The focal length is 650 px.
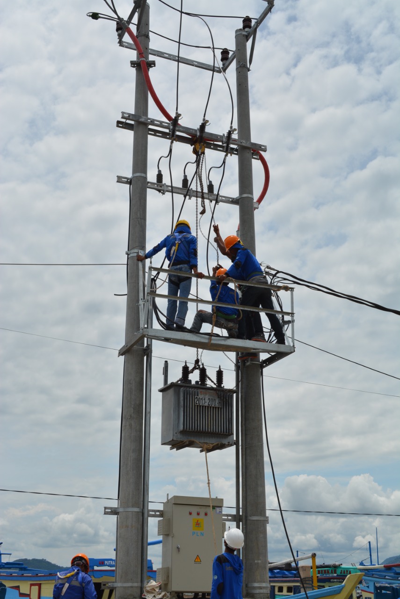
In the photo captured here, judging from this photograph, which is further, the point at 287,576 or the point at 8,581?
the point at 287,576

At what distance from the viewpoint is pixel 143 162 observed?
40.2 ft

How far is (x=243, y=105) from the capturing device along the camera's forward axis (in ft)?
44.7

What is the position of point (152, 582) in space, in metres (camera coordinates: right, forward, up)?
(-0.71, 9.74, -4.28)

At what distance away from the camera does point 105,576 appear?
2092 centimetres

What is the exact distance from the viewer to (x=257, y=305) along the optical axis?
11.6 m

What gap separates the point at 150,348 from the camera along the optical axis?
36.4ft

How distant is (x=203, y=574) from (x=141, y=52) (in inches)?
376

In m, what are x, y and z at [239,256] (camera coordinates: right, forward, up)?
(0.71, 11.57, 0.78)

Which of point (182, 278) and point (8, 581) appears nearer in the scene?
point (182, 278)

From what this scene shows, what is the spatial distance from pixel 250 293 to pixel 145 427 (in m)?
2.95

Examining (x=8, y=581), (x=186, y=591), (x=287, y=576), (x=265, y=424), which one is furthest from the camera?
(x=287, y=576)

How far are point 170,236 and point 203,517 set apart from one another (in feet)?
15.8

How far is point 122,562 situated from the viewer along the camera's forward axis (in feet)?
32.7

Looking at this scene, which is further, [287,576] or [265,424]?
[287,576]

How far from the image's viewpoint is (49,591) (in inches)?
857

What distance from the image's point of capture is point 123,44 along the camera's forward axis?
1309cm

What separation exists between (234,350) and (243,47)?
7.09 m

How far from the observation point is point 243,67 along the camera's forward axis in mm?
13906

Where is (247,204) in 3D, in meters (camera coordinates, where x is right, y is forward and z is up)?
(0.96, 12.99, 1.92)

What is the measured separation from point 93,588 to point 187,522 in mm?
2372

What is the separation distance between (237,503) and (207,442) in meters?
1.35

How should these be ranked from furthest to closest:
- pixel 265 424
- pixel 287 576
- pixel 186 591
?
pixel 287 576 → pixel 265 424 → pixel 186 591
